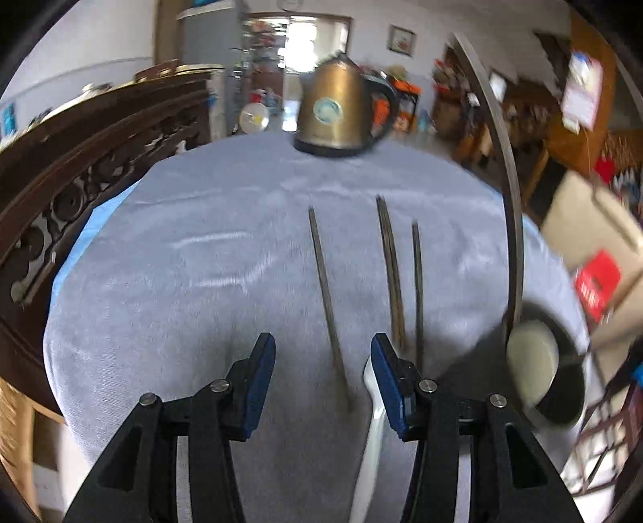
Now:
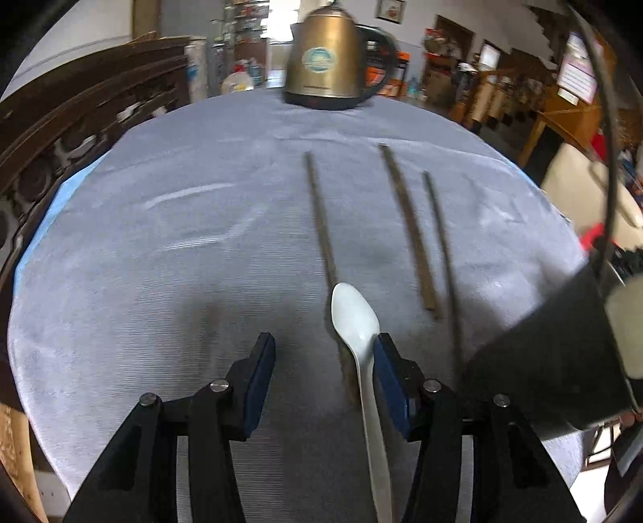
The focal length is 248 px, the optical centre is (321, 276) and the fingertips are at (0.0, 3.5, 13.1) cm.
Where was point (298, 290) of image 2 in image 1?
[299, 327]
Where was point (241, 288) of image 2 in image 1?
[253, 322]
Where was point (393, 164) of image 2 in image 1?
[385, 217]
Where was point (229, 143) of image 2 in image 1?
[244, 192]
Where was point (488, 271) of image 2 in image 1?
[458, 312]
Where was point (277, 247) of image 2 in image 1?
[283, 291]
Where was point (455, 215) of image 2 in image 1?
[435, 264]
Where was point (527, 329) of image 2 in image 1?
[487, 362]
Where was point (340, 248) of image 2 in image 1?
[333, 294]
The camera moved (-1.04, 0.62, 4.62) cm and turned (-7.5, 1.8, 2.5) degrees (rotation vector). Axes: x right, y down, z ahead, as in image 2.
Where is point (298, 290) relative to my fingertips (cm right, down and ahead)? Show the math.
Same point in image 1: (299, 327)
Lens distortion: small
Without the rotation = (299, 327) rotated by (7.5, -1.8, -2.5) degrees = (293, 295)
Parallax in x = 293 - 298 = -5 px, too small to triangulate
Depth by eye ≈ 14.3 cm
Right of the camera = (x - centre x) * depth / focal length = (298 - 321) * 14.3 / 248 = -1.3 cm
Down from the camera = (y - centre y) * depth / focal length = (290 - 276) * 14.3 / 248 = 0.8 cm
From the fingertips = (right, down, depth) - fingertips = (-1.3, 0.8, 14.3) - (0.0, 3.5, 13.1) = (-1.3, -2.7, 1.2) cm
Between the fingers? no
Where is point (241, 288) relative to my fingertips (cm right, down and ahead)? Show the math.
Same point in image 1: (253, 322)
Lens distortion: small
Without the rotation = (253, 322) rotated by (7.5, -1.8, -2.5) degrees = (247, 292)
Parallax in x = 247 - 241 = 6 px, too small to triangulate
Depth by eye ≈ 13.9 cm
Right of the camera ≈ -4.7 cm
Down from the camera ≈ 0.7 cm
From the fingertips = (right, down, depth) - fingertips = (-4.7, 0.7, 13.9) - (0.0, 3.5, 13.1) = (-4.7, -2.8, 0.8) cm
Between the fingers? no
